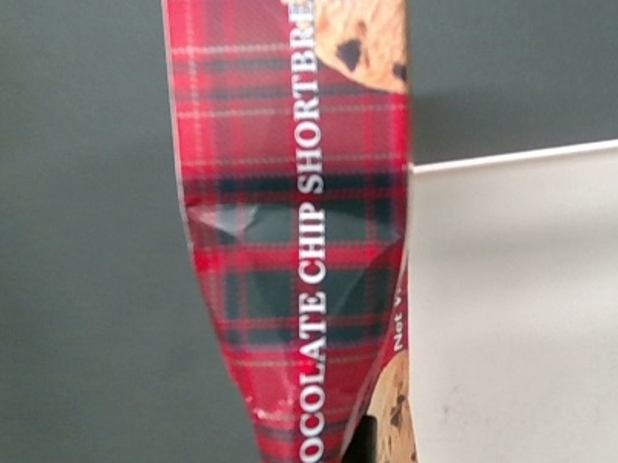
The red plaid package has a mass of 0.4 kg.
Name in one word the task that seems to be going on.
Grasping
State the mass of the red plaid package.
0.4 kg
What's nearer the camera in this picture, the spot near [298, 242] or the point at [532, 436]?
spot near [298, 242]
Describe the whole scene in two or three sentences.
A red plaid package labelled as chocolate chip shortbread, with cookies pictured on it, runs down the middle of the view and narrows towards the bottom. A plain white, flat-sided object is to its right, and a small black part shows at the bottom edge. The background is plain dark grey.
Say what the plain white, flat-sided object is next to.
The white object is next to a red plaid package of chocolate chip shortbread.
